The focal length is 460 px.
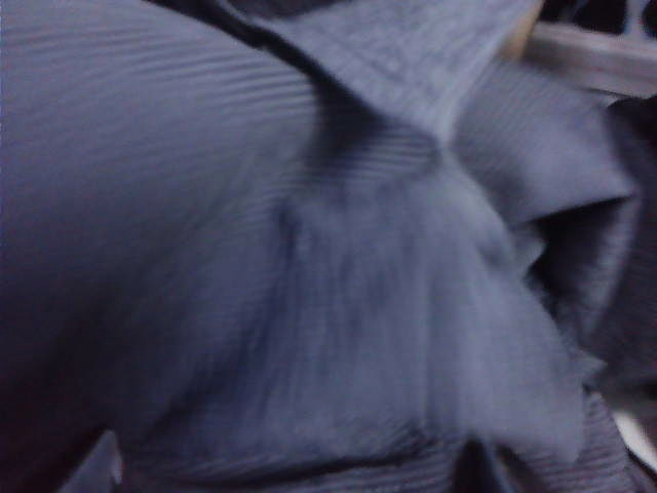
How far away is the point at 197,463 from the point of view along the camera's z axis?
93mm

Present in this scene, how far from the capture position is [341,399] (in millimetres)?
93

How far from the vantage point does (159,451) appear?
0.09 m

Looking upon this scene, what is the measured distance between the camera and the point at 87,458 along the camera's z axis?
82 mm

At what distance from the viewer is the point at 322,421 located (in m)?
0.09
